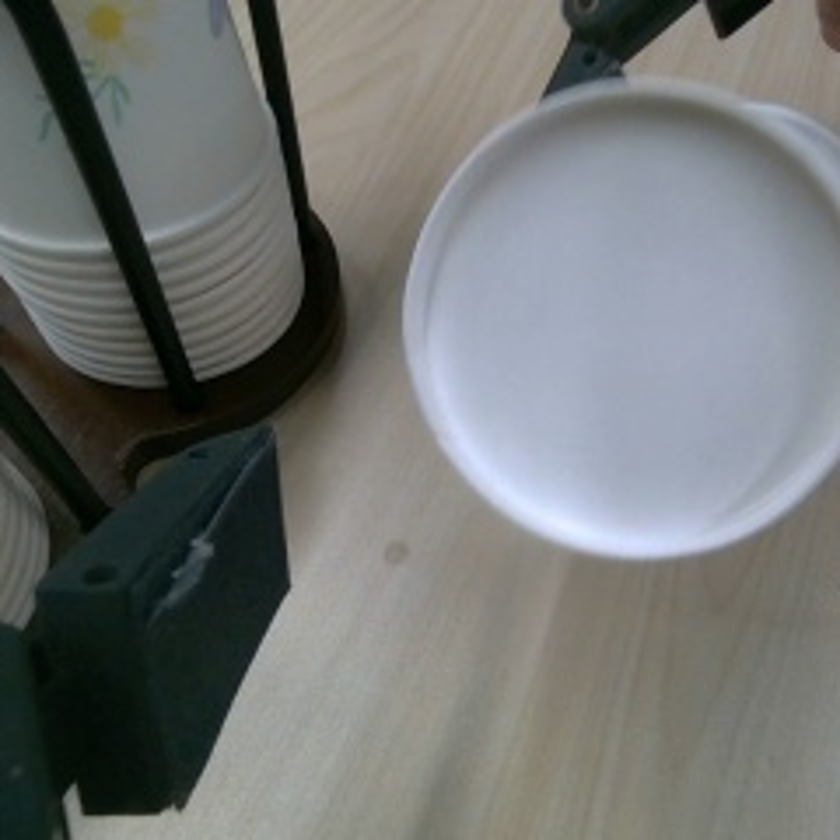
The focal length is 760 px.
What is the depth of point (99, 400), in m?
0.196
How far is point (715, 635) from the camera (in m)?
0.189
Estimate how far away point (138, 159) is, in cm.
14.8
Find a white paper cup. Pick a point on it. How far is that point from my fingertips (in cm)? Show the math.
Where the fingertips would meet: pixel (558, 470), depth ≈ 11.4 cm
White paper cup: pixel (645, 288), depth ≈ 8.6 cm
Forward = object depth - fingertip depth = 8.6 - 11.4 = -2.8 cm
Right of the fingertips ≈ 0.8 cm
Down from the fingertips ≈ -2.2 cm
Total distance = √(forward² + right² + down²) = √((-2.8)² + 0.8² + (-2.2)²) = 3.6 cm
